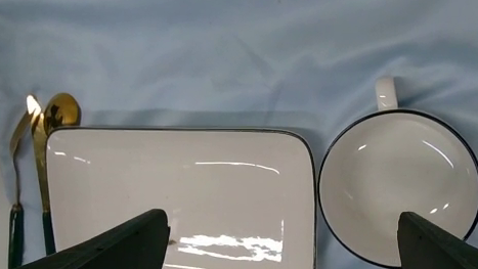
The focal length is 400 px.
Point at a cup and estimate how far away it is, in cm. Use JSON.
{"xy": [397, 161], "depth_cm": 30.0}
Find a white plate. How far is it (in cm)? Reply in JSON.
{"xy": [233, 190], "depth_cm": 33.0}
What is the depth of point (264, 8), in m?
0.30
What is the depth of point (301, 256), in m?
0.32
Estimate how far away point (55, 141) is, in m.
0.35
